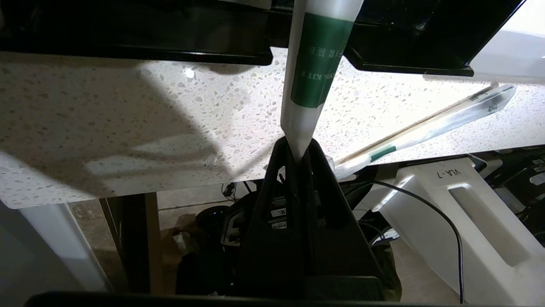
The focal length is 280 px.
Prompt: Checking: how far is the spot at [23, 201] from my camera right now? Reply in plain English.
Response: Approximately 202mm.

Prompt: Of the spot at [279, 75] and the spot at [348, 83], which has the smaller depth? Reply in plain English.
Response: It looks like the spot at [279, 75] is nearer.

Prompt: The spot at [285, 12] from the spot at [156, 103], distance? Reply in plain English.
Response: Roughly 96mm.

